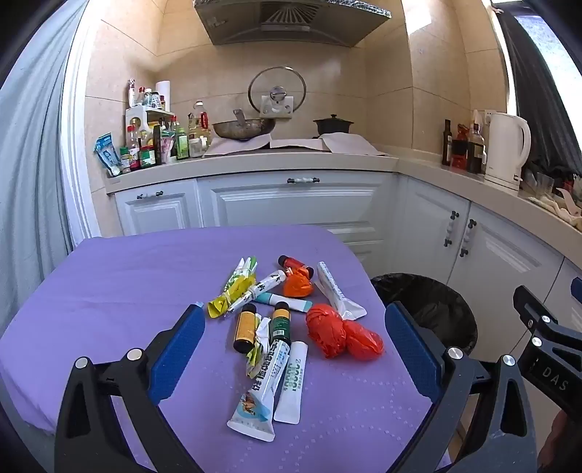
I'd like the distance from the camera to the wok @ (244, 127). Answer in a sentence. By my estimate, the wok @ (244, 127) is 84.2 centimetres from the camera.
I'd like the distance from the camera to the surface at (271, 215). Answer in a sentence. Measured from the camera, the surface at (271, 215) is 84.7 centimetres away.
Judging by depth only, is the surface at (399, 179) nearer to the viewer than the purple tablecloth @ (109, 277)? nope
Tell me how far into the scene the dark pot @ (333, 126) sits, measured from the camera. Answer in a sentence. The range from the camera to the dark pot @ (333, 126) is 94.8 centimetres.
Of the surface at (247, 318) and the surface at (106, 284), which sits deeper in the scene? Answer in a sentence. Between the surface at (247, 318) and the surface at (106, 284), the greater distance from the camera belongs to the surface at (106, 284).
